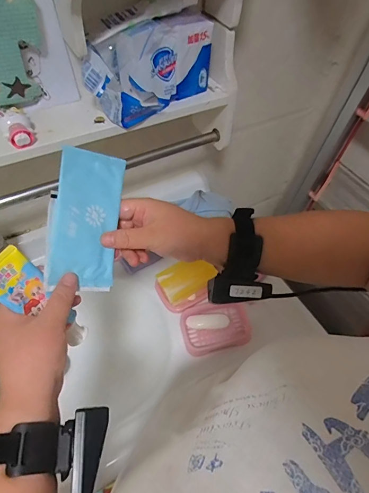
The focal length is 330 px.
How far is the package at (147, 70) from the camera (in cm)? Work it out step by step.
Edges: (84, 84), (213, 27)
Physical size ≈ 20.0 cm
Size in the image = √((213 − 84)² + (84 − 27)²) = 141 px
Distance from the camera = focal length × physical size / size in the image = 330 × 20.0 / 141 = 46.8 cm
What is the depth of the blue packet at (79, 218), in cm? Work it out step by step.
Edges: (96, 152), (81, 290)
Physical size ≈ 14.1 cm
Size in the image = √((96 − 81)² + (290 − 152)²) = 139 px
Distance from the camera = focal length × physical size / size in the image = 330 × 14.1 / 139 = 33.5 cm
